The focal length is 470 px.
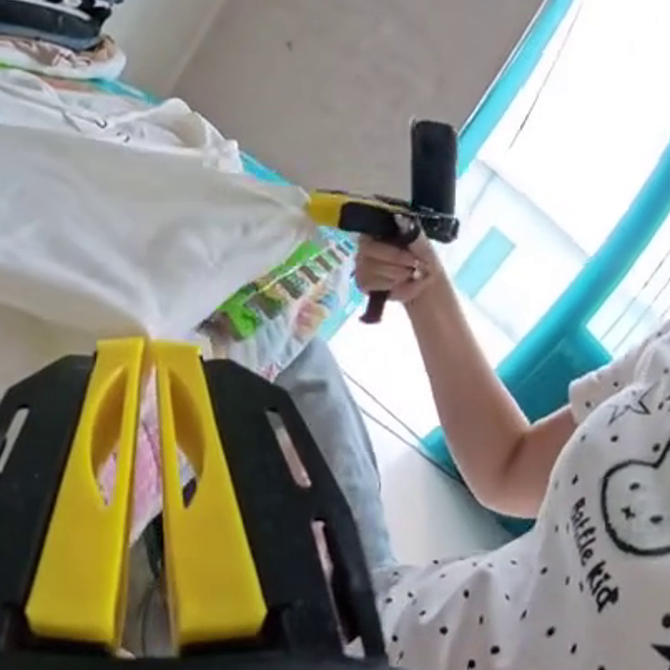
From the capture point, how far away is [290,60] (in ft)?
6.401

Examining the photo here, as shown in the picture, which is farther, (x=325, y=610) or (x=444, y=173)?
(x=444, y=173)

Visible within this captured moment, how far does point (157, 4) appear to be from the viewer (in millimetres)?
1532

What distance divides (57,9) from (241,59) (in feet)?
4.614

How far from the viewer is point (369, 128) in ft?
6.599

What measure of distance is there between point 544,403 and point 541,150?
1.214 meters

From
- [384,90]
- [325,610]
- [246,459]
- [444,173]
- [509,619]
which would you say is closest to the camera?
[325,610]

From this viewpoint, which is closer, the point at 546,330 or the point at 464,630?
the point at 464,630

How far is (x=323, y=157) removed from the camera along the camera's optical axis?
2059 millimetres

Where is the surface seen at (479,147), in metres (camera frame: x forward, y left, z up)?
(2.021, -0.683, 0.801)

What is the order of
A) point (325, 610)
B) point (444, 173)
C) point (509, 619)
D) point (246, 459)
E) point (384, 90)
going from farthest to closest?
point (384, 90)
point (444, 173)
point (509, 619)
point (246, 459)
point (325, 610)

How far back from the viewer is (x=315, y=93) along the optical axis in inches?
78.16

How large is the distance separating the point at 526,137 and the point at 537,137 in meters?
0.061

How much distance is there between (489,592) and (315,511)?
0.355 m

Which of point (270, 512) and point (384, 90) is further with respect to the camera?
point (384, 90)

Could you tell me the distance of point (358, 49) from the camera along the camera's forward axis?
191.6 cm

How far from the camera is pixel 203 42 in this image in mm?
1945

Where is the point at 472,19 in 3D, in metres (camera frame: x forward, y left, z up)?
(1.828, -0.712, 1.332)

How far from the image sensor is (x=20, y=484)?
0.214 feet

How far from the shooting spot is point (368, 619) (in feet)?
0.218

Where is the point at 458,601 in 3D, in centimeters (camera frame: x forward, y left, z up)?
(36.7, -11.8, -21.6)

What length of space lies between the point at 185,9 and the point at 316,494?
2242mm

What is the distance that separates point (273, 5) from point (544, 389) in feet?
7.317
